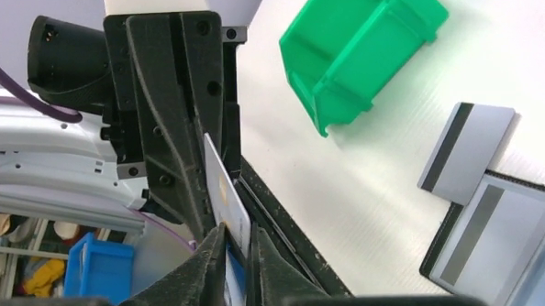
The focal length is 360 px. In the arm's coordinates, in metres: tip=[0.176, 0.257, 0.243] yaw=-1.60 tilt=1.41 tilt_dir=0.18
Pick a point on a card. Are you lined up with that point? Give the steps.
Card: at (229, 211)
Going straight down, the gripper lands at: (470, 284)
Offset right in the picture ≈ 0.003 m
Offset up in the picture ≈ 0.007 m
Picture right, in the arm's axes = (cos(yaw), sin(yaw)) = (cos(-1.60), sin(-1.60)) = (-0.029, -1.000)
Picture up, in the arm's axes = (-sin(yaw), cos(yaw)) = (1.000, -0.029)
Move = offset right × picture right + offset up × picture up = 0.003 × (-0.029, -1.000) + 0.007 × (1.000, -0.029) = (0.007, -0.003) m
Goal = tip + move = (0.176, 0.257) + (0.007, -0.003) = (0.183, 0.254) m
Distance to move = √(0.007² + (-0.003)²) = 0.008 m
Lined up (within 0.02 m)? 0.008 < 0.02, so yes
